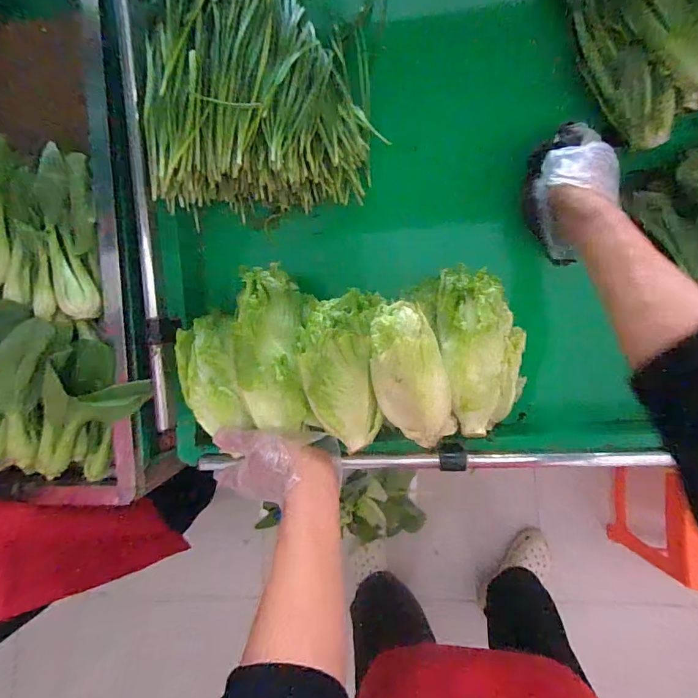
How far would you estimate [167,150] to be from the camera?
470 mm

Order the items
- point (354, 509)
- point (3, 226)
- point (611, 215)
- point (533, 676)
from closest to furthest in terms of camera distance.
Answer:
1. point (611, 215)
2. point (3, 226)
3. point (533, 676)
4. point (354, 509)

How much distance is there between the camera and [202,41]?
0.46 m

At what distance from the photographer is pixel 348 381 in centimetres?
44.3

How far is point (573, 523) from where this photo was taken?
110.3 centimetres

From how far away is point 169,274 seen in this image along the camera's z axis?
0.53m

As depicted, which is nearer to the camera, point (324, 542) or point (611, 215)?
point (611, 215)

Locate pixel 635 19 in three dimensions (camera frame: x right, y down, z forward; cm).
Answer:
(31.0, -35.5, 39.8)

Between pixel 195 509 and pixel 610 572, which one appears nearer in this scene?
pixel 195 509

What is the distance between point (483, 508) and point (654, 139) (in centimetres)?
103.6

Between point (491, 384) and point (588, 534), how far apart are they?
0.92 m

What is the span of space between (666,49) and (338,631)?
647mm

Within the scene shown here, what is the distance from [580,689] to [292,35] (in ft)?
3.10

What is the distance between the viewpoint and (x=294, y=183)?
0.50 metres

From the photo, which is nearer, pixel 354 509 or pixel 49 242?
pixel 49 242

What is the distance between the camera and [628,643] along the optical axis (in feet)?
3.23

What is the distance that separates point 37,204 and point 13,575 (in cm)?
46.5

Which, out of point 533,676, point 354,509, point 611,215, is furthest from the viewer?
point 354,509

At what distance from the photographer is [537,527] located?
1138mm

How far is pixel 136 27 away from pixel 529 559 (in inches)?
52.18

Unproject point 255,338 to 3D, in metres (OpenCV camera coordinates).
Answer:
(-0.095, -0.012, 0.440)

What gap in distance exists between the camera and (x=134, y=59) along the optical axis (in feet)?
1.54

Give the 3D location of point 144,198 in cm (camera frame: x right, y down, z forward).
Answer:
(-23.6, -17.7, 48.9)
